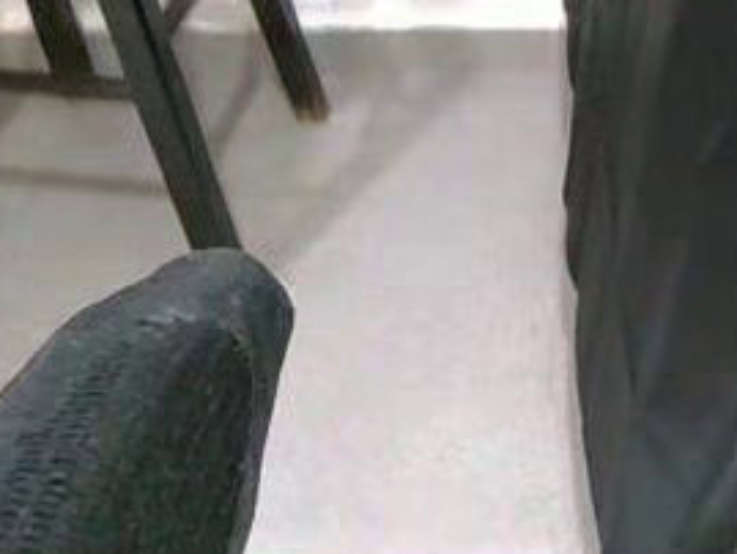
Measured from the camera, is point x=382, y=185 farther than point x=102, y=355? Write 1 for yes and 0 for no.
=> 1
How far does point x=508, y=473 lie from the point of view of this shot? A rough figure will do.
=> It's roughly 88 cm from the lens.
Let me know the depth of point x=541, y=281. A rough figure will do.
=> 100 cm.
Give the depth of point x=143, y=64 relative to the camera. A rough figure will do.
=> Roughly 89 cm from the viewpoint.
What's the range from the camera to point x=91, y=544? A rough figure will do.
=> Close to 7 cm.
